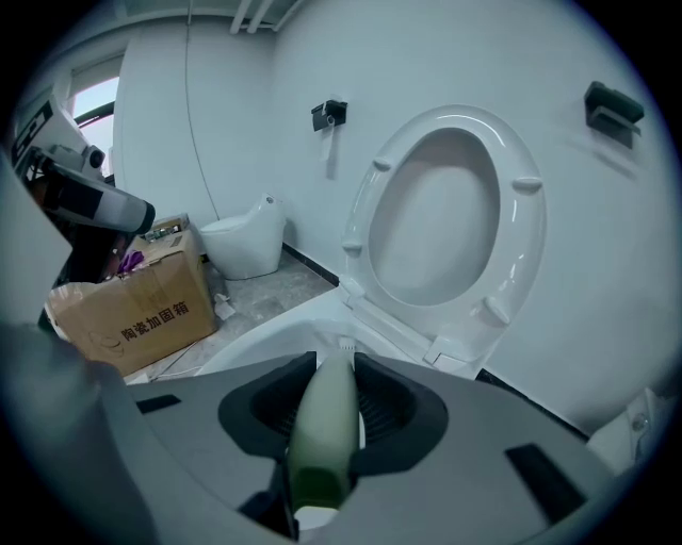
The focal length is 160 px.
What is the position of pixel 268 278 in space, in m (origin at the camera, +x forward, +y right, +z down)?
(1.246, -0.561, 0.028)

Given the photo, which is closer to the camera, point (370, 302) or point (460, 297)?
point (460, 297)

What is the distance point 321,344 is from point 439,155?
0.487 meters

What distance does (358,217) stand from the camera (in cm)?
33.0

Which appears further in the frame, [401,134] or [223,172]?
[223,172]

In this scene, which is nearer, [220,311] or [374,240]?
[374,240]

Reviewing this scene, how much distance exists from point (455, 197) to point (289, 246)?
5.091 ft

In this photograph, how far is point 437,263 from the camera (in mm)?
281

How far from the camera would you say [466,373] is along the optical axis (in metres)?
0.223

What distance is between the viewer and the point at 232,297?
1.007 metres

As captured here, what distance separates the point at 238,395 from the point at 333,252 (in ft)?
3.450

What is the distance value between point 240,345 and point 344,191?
845mm

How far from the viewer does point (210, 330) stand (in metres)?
0.690

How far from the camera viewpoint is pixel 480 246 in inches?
8.12

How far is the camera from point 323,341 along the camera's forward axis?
38.4 centimetres

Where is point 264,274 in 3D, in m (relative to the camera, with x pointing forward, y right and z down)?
(1.275, -0.603, -0.007)

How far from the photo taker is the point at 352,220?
0.347 meters

